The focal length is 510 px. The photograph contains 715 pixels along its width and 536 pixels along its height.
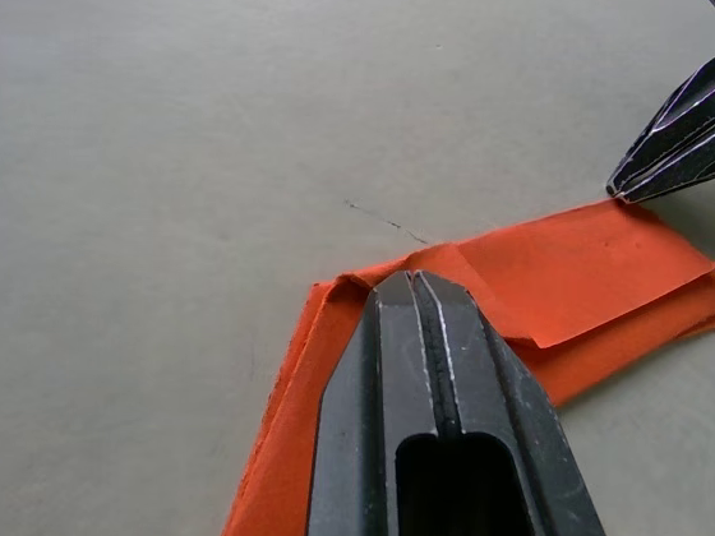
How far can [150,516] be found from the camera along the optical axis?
0.077 metres

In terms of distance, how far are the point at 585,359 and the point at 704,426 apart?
1.25 inches

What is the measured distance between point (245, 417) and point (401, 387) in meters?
0.034

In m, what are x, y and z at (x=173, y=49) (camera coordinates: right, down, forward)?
(-0.049, -0.058, 0.132)

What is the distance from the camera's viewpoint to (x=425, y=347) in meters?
0.070

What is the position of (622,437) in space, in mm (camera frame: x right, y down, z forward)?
(54, 34, 100)

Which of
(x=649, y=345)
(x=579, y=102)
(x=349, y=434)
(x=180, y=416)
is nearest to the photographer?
(x=349, y=434)

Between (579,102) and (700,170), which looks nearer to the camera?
(700,170)

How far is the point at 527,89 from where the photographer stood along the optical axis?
164 millimetres

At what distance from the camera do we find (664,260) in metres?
0.129

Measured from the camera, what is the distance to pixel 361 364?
7.2cm

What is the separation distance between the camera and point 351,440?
0.201ft

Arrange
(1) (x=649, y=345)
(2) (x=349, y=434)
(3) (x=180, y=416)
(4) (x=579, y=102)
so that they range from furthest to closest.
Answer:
(4) (x=579, y=102)
(1) (x=649, y=345)
(3) (x=180, y=416)
(2) (x=349, y=434)

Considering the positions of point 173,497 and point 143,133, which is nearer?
point 173,497

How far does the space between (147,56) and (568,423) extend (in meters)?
0.131

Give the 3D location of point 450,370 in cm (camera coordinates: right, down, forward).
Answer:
(1.2, 1.3, 6.6)

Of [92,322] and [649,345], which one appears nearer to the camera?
[92,322]

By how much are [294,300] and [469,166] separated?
6.5cm

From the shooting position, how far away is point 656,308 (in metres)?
0.117

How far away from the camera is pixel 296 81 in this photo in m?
0.137

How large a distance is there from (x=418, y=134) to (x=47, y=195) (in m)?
0.089

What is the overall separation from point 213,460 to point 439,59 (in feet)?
0.446

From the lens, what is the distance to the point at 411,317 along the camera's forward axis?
0.250 feet
